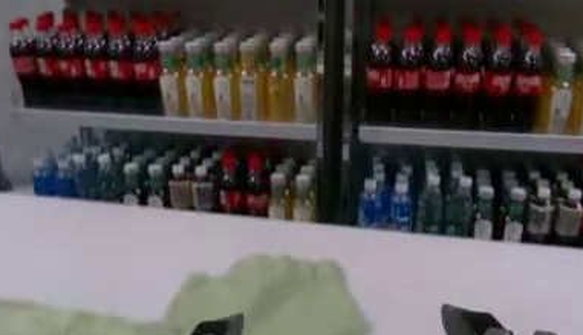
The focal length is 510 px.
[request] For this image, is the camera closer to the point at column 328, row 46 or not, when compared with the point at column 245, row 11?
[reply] Yep
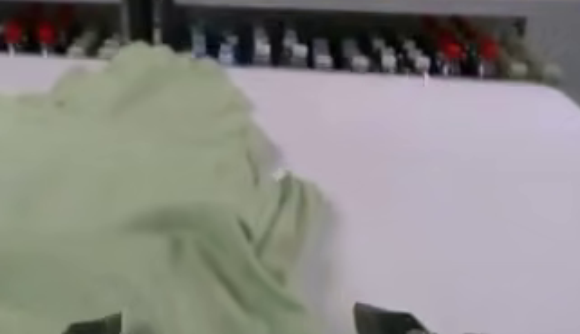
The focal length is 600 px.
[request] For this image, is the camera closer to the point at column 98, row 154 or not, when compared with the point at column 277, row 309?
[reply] Nope
